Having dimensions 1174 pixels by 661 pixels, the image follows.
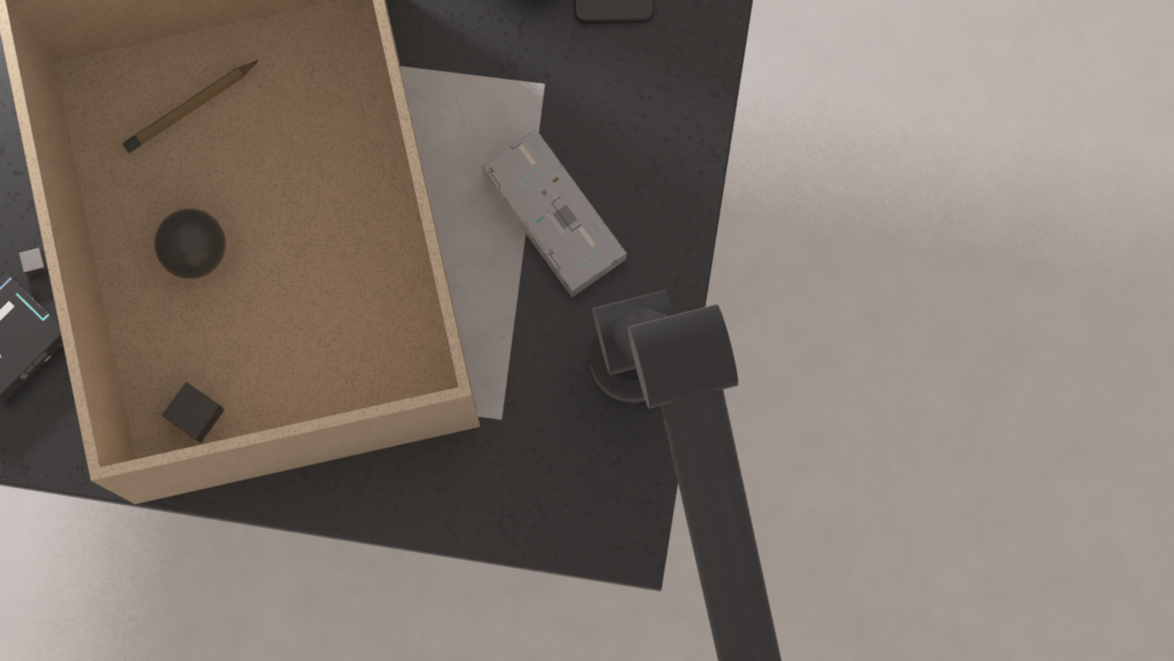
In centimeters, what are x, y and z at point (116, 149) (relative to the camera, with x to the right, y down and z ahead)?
(-40.7, -15.6, 238.0)

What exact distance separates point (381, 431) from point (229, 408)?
18.3 cm

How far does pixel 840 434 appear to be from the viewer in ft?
10.256

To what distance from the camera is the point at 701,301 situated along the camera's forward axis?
7.769 feet

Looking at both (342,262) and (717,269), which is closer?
(342,262)

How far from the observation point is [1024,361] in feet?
10.302

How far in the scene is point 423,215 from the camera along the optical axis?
2.153m

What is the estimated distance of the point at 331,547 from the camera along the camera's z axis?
10.179ft

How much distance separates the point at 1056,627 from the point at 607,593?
50.5 cm

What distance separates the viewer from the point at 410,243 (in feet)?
7.775

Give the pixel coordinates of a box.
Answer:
(553, 213)

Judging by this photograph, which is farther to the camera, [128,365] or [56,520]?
[56,520]

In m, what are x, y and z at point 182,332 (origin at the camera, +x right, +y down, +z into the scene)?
(-0.346, 0.002, 2.357)

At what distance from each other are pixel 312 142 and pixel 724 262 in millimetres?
870

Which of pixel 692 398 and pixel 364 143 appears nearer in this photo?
pixel 692 398

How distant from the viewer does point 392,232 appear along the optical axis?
93.35 inches

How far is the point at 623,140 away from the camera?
238.8 centimetres

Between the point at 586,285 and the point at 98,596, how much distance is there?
976 mm
